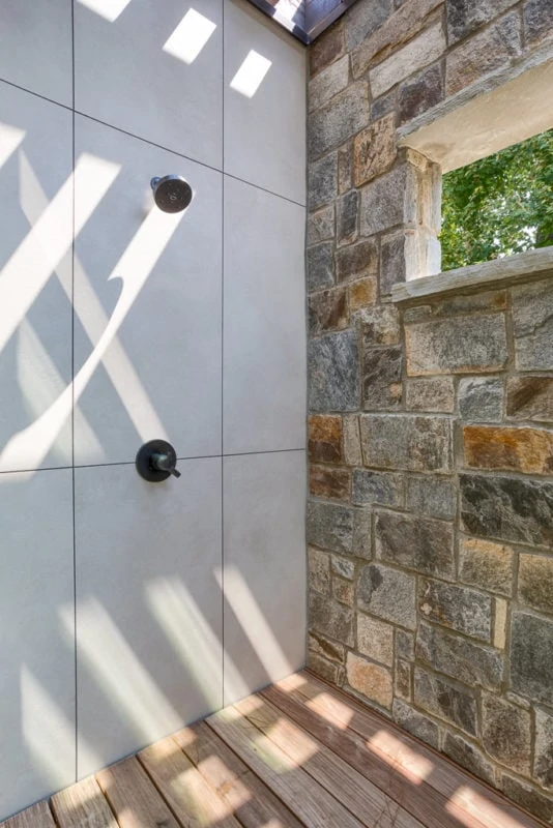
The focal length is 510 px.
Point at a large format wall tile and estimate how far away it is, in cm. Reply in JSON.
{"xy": [146, 303], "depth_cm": 173.6}
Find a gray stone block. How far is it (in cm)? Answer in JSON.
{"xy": [459, 657], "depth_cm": 169.7}
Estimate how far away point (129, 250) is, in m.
1.694
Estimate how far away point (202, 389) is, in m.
1.882
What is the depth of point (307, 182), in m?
2.218
